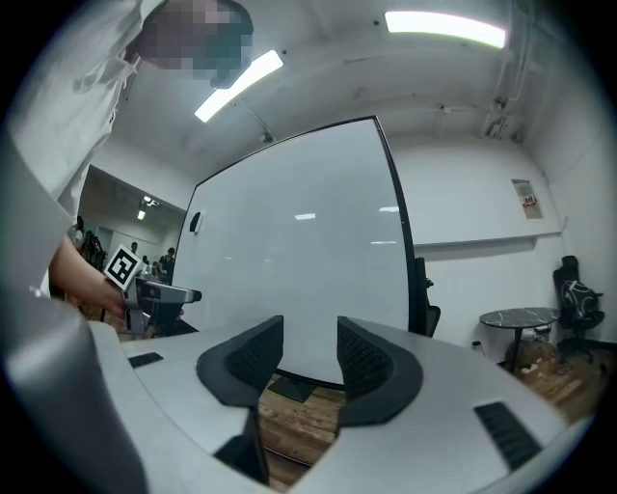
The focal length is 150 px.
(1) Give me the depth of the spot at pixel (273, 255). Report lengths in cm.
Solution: 46.8 centimetres
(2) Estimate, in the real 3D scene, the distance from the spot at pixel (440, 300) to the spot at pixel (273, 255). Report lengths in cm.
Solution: 171.3 centimetres
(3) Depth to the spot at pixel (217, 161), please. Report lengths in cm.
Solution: 248.9 centimetres
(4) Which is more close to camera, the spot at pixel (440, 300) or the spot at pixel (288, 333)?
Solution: The spot at pixel (288, 333)
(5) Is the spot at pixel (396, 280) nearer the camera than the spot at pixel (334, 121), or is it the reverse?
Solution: The spot at pixel (396, 280)
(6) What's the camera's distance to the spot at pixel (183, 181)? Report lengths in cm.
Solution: 214.2 centimetres
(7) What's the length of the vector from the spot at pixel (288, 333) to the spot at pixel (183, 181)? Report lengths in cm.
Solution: 329.4 centimetres
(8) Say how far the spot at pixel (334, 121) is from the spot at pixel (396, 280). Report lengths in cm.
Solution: 234.3 centimetres
